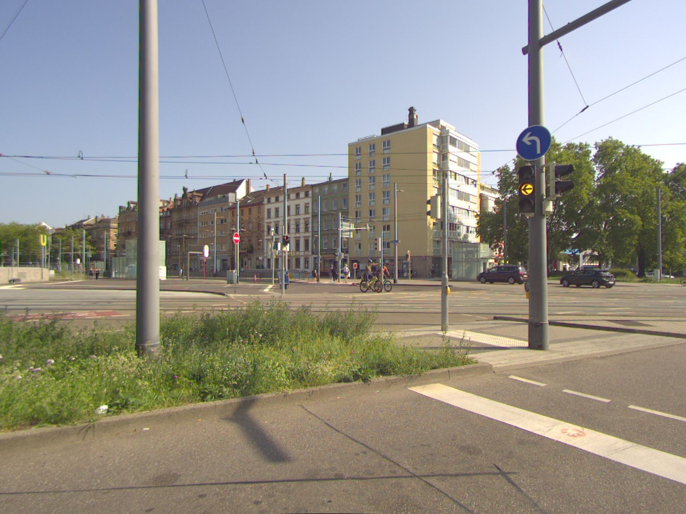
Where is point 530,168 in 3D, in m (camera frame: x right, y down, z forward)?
(3.21, -1.46, 7.35)

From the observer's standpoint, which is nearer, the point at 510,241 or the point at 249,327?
the point at 249,327

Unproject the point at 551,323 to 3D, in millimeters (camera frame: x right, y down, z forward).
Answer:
(5161, 1587, 10598)

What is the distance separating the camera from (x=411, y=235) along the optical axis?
66896 mm

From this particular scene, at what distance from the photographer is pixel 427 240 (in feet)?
216

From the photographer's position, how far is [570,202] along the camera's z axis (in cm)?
5752

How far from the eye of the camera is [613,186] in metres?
57.8

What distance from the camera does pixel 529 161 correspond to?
7603mm

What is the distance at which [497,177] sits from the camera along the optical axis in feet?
227

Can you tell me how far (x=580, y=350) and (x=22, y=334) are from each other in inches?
324

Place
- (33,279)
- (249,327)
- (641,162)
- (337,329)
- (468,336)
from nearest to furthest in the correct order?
(249,327), (337,329), (468,336), (33,279), (641,162)

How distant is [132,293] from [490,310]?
1112 cm

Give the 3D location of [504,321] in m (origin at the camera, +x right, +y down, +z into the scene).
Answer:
(4.17, 1.60, 11.03)

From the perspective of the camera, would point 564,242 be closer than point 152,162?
No

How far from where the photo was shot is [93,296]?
18.3m

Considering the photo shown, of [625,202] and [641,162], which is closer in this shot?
[625,202]

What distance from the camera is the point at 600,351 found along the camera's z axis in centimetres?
721

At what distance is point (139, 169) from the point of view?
541 centimetres

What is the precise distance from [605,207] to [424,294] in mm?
58034

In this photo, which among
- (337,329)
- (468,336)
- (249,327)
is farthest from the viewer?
(468,336)

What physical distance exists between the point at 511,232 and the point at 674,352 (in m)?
56.8

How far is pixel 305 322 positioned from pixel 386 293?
585 inches

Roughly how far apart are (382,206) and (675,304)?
56.2 metres
